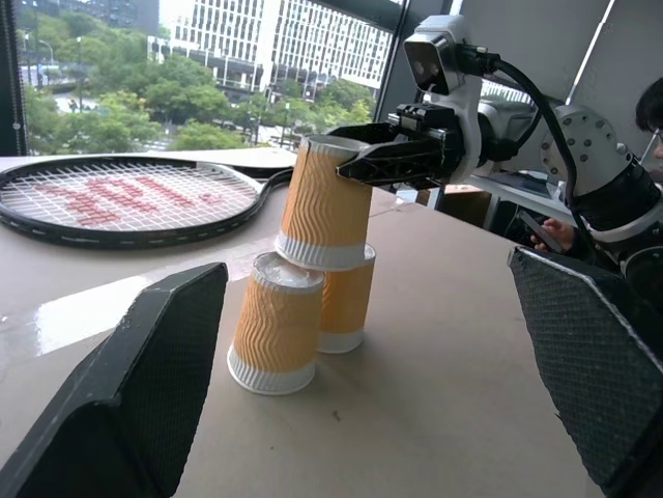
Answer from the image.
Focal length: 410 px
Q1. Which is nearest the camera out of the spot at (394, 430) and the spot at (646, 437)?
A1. spot at (646, 437)

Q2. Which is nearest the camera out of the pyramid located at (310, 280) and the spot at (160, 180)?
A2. pyramid located at (310, 280)

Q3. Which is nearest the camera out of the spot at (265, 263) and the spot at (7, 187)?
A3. spot at (265, 263)

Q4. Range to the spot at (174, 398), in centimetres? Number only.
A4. 7.1

